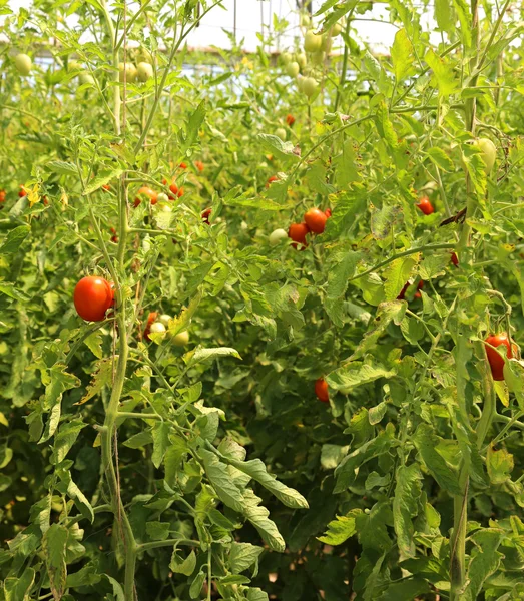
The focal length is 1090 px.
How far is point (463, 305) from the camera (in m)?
1.408
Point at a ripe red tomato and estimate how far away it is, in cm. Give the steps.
Location: (495, 355)
Endpoints: (497, 379), (499, 334)
Size in the image = sqrt((499 - 497)^2 + (379 - 334)^2) = 45 px
Physical size ≈ 6.2 cm
Distance = focal length * physical size / size in the image = 1090 * 6.2 / 45 = 150.2 cm
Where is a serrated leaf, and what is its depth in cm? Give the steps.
Location: (406, 507)
Endpoints: (403, 560), (411, 464)
Size in the image = sqrt((411 - 403)^2 + (560 - 464)^2) = 96 px
Physical size ≈ 12.7 cm
Distance = focal length * physical size / size in the image = 1090 * 12.7 / 96 = 144.2 cm
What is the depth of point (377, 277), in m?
1.543
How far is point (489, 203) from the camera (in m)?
1.412
